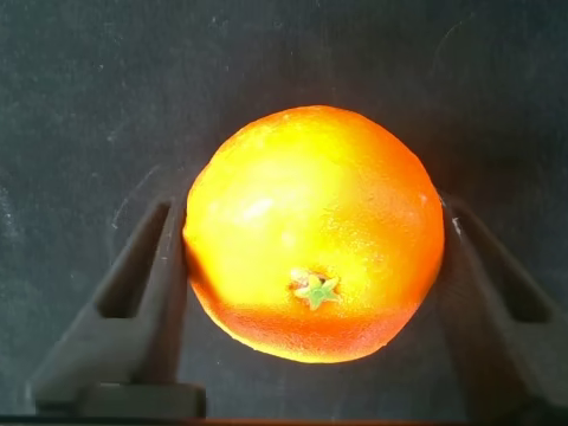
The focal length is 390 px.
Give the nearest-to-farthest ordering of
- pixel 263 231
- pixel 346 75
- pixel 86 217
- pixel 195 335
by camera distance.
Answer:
pixel 263 231 < pixel 346 75 < pixel 86 217 < pixel 195 335

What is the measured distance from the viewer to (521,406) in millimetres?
71

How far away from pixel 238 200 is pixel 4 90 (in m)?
0.092

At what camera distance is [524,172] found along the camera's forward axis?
128 millimetres

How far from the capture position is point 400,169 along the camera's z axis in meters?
0.095

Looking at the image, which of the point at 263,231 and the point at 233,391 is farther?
the point at 233,391

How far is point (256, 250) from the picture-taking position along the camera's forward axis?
0.090 meters

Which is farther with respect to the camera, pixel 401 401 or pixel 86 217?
pixel 401 401

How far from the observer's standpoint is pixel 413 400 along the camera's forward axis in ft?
0.586

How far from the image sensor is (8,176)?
138mm

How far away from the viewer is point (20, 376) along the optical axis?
18.5cm

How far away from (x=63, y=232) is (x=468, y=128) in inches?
5.92

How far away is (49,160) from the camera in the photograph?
0.134m

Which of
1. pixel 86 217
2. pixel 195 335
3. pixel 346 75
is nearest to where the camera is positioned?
pixel 346 75

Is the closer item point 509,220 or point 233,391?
point 509,220

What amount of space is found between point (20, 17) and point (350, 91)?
0.330ft

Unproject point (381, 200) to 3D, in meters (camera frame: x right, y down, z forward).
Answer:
(0.023, -0.003, 0.090)

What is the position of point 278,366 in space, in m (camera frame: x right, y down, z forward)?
(-0.002, 0.069, 0.172)

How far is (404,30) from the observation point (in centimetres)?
11.1

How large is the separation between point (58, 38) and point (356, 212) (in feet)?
0.336

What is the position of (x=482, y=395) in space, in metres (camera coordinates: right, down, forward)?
(0.044, 0.041, 0.085)

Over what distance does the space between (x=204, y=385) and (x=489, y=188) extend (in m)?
0.148

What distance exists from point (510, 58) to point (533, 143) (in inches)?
1.14
